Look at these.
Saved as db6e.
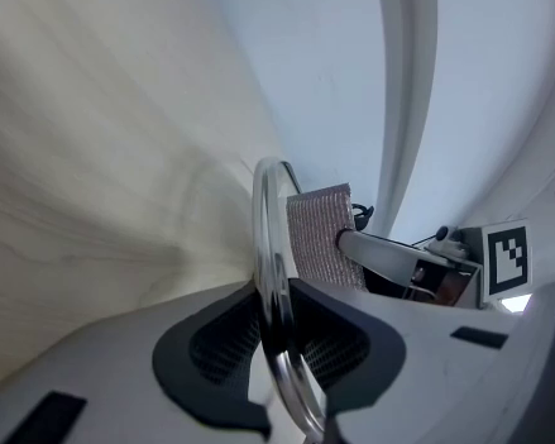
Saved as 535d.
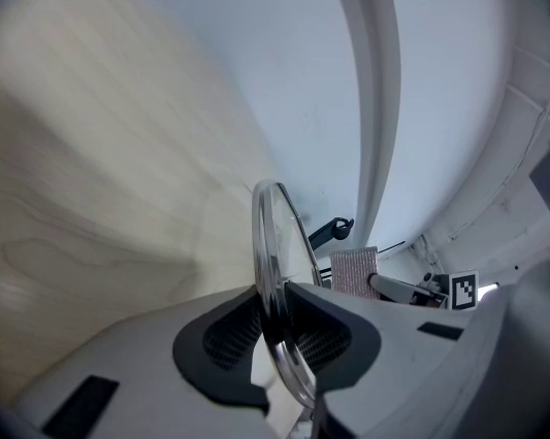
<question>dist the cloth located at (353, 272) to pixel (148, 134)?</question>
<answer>33.7 cm</answer>
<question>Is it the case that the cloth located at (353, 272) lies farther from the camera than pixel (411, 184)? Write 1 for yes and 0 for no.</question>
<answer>0</answer>
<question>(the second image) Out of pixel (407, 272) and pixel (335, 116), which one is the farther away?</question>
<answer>pixel (407, 272)</answer>
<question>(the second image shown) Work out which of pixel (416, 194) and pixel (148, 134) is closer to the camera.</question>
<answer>pixel (148, 134)</answer>
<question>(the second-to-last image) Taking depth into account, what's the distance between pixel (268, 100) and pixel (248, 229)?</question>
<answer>73.5 cm</answer>
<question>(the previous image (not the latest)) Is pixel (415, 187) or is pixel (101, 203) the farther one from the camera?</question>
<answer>pixel (415, 187)</answer>
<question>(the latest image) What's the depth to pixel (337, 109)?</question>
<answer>70.0 cm</answer>
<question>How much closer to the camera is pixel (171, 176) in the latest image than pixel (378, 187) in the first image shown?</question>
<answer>133.8 cm</answer>
